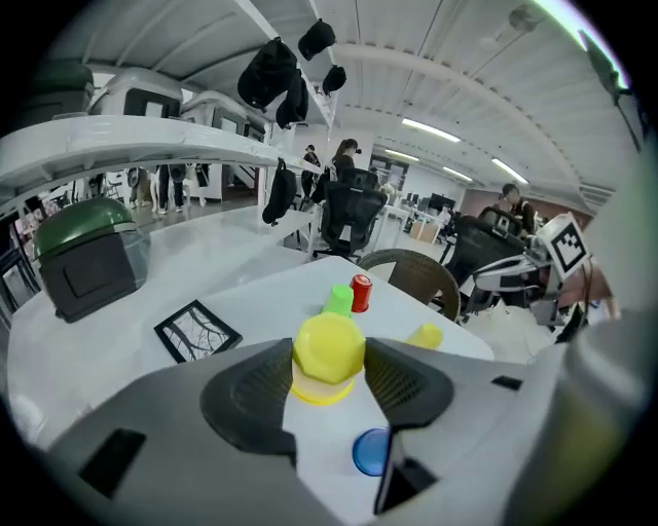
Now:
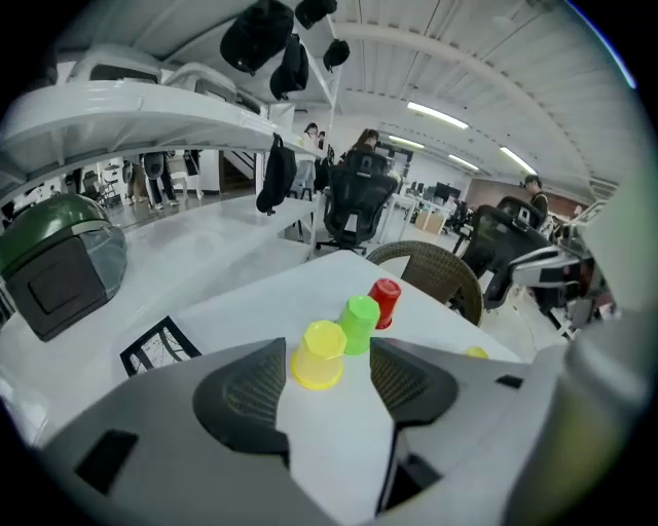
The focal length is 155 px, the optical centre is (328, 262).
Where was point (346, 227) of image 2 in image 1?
[341, 237]
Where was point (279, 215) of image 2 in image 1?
[280, 226]
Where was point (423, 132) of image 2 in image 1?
[417, 145]
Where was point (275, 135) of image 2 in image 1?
[279, 159]
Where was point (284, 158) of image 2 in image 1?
[286, 179]
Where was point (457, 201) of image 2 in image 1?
[451, 212]
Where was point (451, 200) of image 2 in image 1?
[445, 211]
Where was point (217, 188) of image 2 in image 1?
[219, 196]
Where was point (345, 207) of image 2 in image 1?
[340, 218]
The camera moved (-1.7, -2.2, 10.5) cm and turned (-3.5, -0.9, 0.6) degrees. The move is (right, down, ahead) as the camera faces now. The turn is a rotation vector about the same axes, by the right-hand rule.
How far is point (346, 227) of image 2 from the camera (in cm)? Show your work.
In image 1: (341, 237)
Lens distortion: small
Corrected for the turn = (341, 237) rotated by (3.5, 0.9, -0.6) degrees = (343, 227)
Parallax in x = 343 - 346 = -3 px, too small to triangulate
Estimated depth: about 138.0 cm
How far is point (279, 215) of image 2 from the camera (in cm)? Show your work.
In image 1: (280, 226)
Lens distortion: small
Corrected for the turn = (280, 226) rotated by (3.5, 0.9, -0.6) degrees = (281, 217)
Parallax in x = 281 - 279 = 2 px, too small to triangulate
Estimated depth: about 81.0 cm
